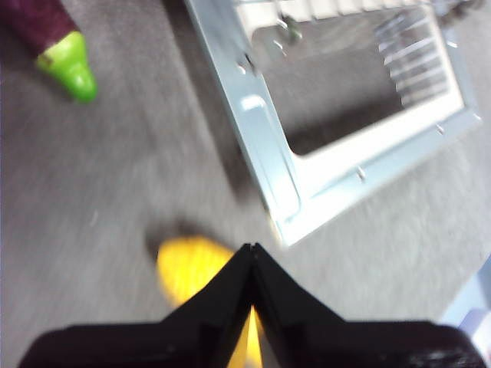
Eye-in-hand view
Left or right: where is the yellow corn cob @ (189, 265) relative to the jaws?
Left, that's it.
Sideways move to line up with the purple eggplant @ (54, 30), please. Give it in inches. Round it.
Approximately 4 inches left.
If I want the jaws centered on the purple eggplant @ (54, 30) vertically in the wrist view, how far up or down do I go in inches? Round it.
3 inches up in the wrist view.
how far do I still have to push forward to be even with the purple eggplant @ (54, 30)
Give it in inches. Round it.
About 3 inches.
